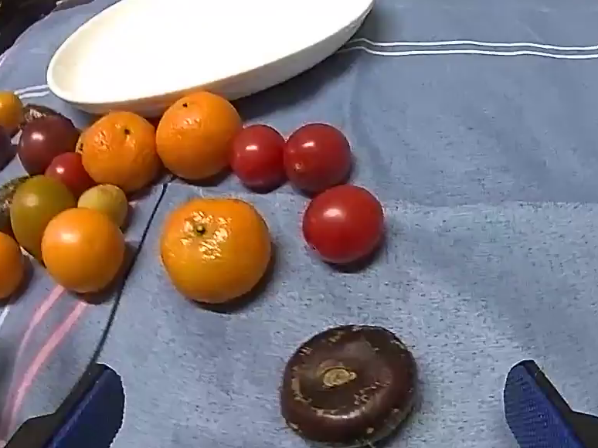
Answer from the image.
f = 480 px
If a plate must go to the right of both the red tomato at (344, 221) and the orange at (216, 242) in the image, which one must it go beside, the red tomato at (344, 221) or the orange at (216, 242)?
the red tomato
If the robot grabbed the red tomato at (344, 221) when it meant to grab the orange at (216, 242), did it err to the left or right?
right
